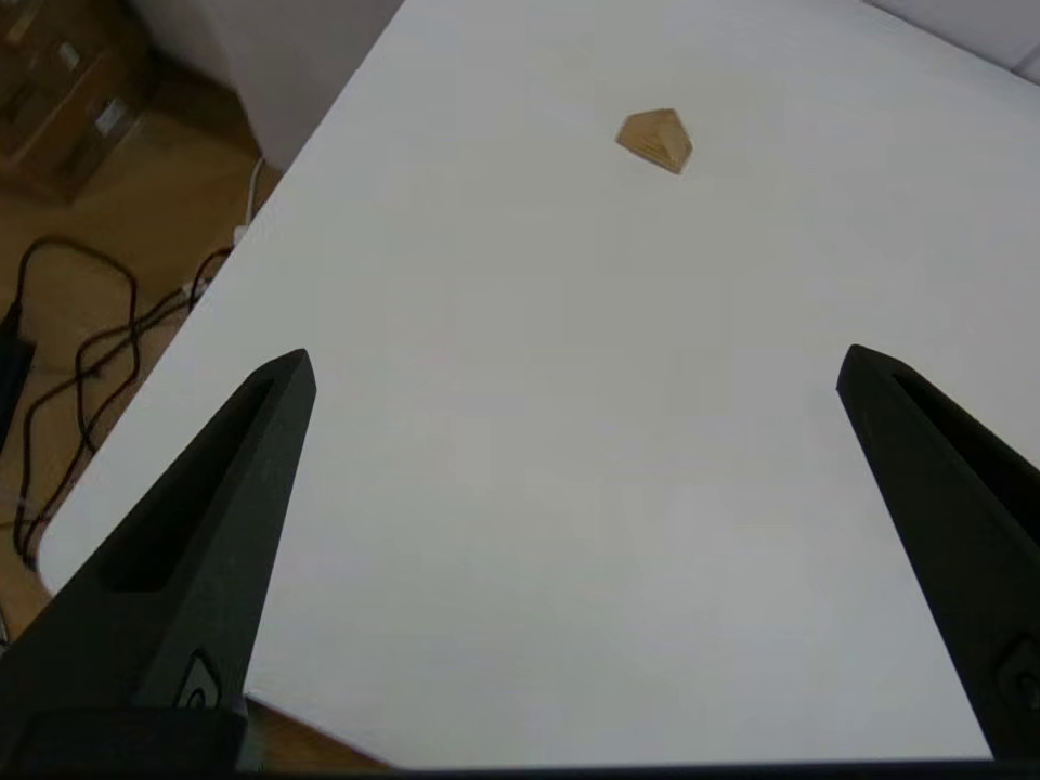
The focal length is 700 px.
the small tan wooden block at [652, 133] max extent (centimetres):
5
the small tan wooden block at [652, 133] width across (centimetres):
3
